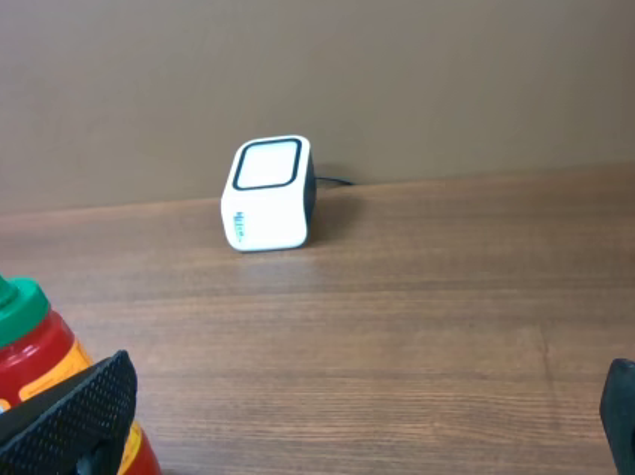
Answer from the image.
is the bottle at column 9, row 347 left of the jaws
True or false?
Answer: True
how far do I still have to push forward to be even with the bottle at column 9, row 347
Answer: That'd be 8cm.
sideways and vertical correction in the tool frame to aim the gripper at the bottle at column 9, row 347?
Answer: Move the gripper 14cm left and 6cm down.
